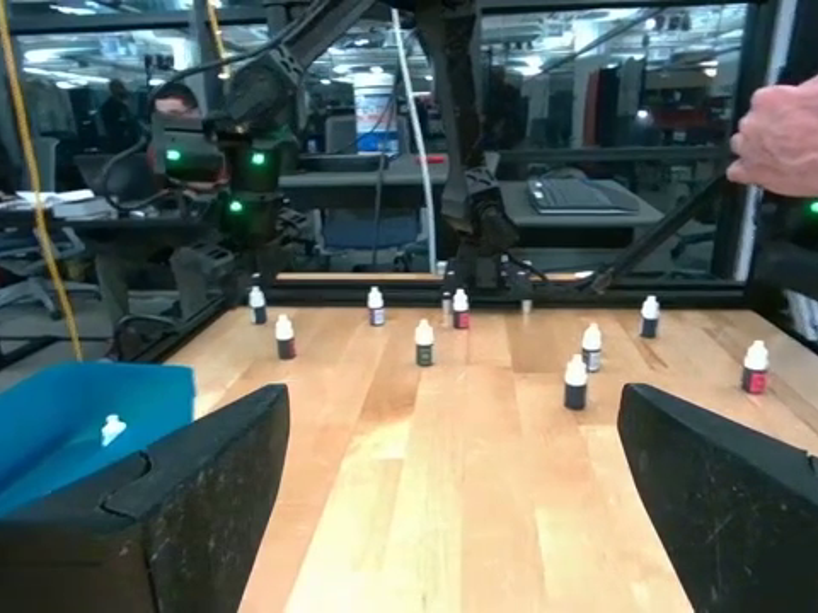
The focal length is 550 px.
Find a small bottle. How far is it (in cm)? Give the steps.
Pixel: (755, 363)
Edge pixels: (754, 343), (754, 394)
Size in pixels = 394 - 343 = 51 px
True size ≈ 4.7 cm
Depth = focal length × true size / size in pixels = 550 × 4.7 / 51 = 50.7 cm
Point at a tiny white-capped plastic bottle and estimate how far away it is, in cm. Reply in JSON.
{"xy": [593, 334], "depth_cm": 56.3}
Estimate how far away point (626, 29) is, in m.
2.687
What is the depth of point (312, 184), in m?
1.091
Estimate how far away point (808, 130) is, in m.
0.340
